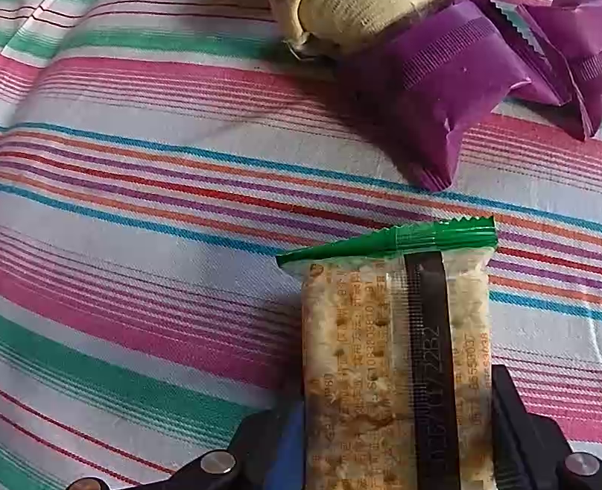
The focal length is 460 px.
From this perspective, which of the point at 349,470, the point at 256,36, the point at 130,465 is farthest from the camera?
the point at 256,36

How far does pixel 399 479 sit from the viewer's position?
0.305 feet

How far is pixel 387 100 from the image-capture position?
141 mm

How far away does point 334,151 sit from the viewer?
15.1 cm

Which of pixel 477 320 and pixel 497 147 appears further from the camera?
pixel 497 147

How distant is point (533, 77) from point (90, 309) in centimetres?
16.1

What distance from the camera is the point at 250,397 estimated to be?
12.4 cm

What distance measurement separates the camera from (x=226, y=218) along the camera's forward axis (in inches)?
5.76

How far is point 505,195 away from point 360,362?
7.6 cm

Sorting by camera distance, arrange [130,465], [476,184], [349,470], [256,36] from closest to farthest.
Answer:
1. [349,470]
2. [130,465]
3. [476,184]
4. [256,36]

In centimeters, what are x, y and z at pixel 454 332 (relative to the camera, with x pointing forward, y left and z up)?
(10.2, -3.6, -2.1)

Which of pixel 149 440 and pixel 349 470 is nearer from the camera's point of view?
pixel 349 470

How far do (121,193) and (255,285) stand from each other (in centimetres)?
6.3

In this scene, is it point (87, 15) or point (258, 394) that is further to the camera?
point (87, 15)

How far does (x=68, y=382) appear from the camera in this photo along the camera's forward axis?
132 millimetres

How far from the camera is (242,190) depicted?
14.9 centimetres

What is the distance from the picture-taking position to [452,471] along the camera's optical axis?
0.09 m

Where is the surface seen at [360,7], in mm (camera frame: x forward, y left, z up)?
(133, -16, 77)

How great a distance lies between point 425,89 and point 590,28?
0.07 metres

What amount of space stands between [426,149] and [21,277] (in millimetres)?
152

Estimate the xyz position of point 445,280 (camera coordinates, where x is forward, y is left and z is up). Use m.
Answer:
(0.108, -0.035, -0.009)

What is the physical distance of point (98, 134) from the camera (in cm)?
16.9

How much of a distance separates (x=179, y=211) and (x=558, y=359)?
0.13m
